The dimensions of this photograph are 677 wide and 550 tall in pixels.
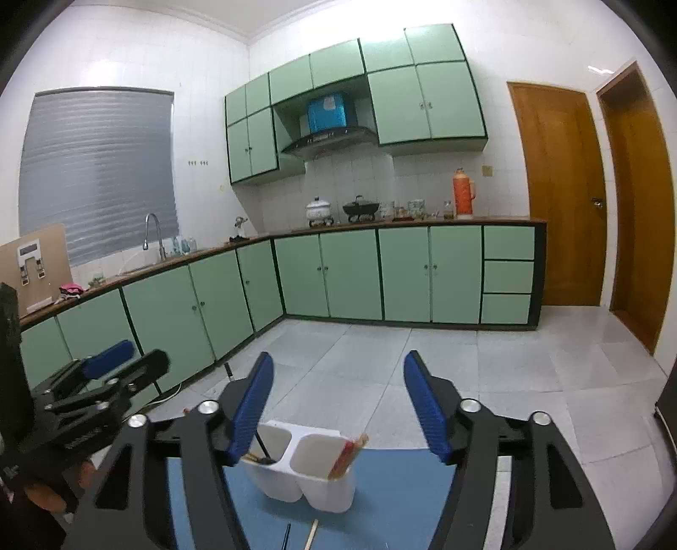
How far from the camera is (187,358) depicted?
1408 millimetres

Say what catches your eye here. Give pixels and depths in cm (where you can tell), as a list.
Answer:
- holder [305, 478]: 23.3 cm
- loose chopsticks [312, 534]

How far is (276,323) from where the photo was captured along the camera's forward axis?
231.8cm

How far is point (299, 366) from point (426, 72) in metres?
2.24

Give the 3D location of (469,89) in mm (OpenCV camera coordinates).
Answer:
(903, -1372, 1224)

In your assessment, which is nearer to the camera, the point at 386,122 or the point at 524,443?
the point at 524,443

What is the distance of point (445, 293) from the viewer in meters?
1.70

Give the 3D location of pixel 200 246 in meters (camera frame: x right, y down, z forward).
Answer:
(-1.235, -0.371, 2.079)

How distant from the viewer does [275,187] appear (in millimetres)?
2651

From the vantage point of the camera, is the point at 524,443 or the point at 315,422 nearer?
the point at 524,443

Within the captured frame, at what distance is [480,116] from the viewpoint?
1.28 m

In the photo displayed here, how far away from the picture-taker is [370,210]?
2014 millimetres

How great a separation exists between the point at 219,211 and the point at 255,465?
246.4cm

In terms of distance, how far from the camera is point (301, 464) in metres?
0.27

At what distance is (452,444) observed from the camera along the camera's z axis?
0.238 feet

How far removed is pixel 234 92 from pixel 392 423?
311.3 centimetres

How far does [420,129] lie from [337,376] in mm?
1709

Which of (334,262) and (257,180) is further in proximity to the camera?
(257,180)
